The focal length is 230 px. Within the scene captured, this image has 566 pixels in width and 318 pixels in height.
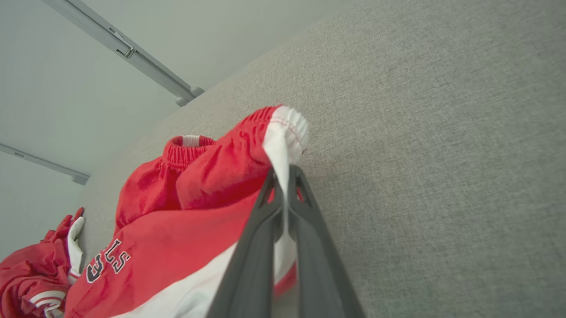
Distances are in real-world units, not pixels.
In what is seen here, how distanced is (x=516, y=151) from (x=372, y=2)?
0.666 ft

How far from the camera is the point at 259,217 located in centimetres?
7.4

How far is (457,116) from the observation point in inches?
5.51

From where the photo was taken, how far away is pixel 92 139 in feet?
2.996

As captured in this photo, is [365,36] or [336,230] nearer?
[336,230]

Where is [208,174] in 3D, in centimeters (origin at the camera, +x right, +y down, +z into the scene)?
(-4.2, 0.9, 13.1)

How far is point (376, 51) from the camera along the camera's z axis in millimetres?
199

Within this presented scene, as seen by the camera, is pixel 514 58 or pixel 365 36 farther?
pixel 365 36

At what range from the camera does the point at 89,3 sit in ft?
1.624

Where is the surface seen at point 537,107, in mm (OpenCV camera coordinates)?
(137, -28, 121)

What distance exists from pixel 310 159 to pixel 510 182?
0.113 m

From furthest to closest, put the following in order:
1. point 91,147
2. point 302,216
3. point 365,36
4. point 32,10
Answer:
point 91,147 > point 32,10 > point 365,36 > point 302,216

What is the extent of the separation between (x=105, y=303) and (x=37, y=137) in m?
1.121

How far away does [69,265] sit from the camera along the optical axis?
322mm

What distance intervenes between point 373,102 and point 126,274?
0.228 meters

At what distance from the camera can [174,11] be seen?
0.521 metres

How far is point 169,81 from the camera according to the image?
2.266 ft

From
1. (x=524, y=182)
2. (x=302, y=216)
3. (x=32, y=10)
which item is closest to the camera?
(x=302, y=216)

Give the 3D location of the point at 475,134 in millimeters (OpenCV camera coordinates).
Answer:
(109, -14, 131)

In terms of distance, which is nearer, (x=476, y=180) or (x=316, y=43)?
(x=476, y=180)

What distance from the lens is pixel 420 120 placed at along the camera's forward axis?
0.493ft

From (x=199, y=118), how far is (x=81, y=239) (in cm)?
29.0

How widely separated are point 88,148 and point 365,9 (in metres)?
1.189
